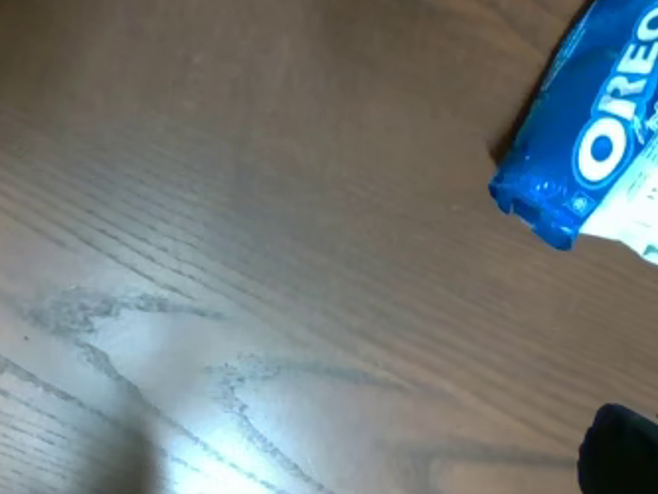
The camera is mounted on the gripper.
Advance the TCP 31 cm along its approach direction: would it remain short of the packet located at (615,76)?
Answer:
no
Would you say the packet located at (615,76) is left or right of the gripper?
Answer:
right
